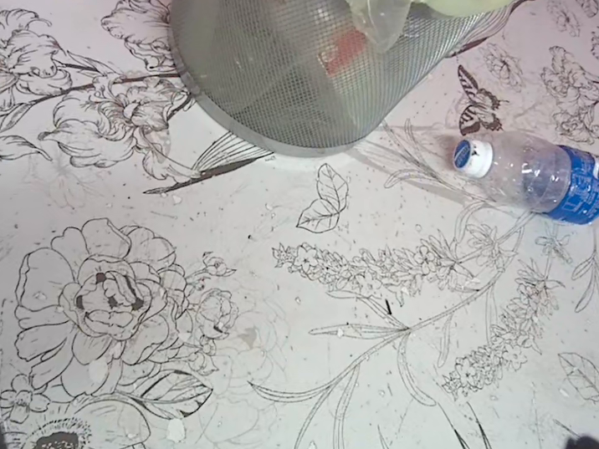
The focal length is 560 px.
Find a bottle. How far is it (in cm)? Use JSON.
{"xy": [531, 174], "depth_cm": 50.4}
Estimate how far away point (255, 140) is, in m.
0.459
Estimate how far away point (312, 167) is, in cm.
47.2
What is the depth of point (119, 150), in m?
0.419
